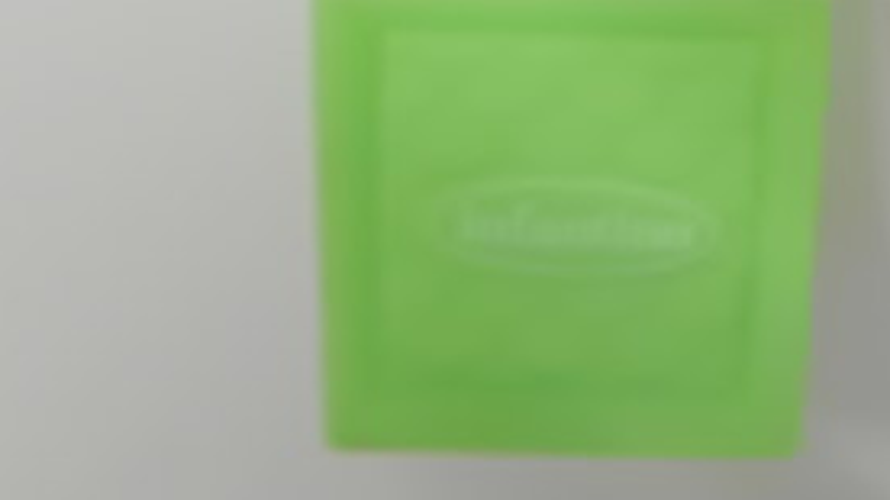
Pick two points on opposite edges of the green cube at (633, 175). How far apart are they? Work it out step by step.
Actual size ≈ 5.2 cm
Opposite edges: (320, 175), (817, 175)
Size in the image = 817 − 320 = 497 px
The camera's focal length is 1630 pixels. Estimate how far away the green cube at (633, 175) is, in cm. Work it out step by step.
Distance from the camera = focal length × actual size ÷ size in the image = 1630 × 5.2 ÷ 497 = 17.1 cm
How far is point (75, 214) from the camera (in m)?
0.23
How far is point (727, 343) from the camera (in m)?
0.17
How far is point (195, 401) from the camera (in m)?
0.23
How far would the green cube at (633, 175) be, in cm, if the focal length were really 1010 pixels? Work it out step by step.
Distance from the camera = focal length × actual size ÷ size in the image = 1010 × 5.2 ÷ 497 = 10.6 cm
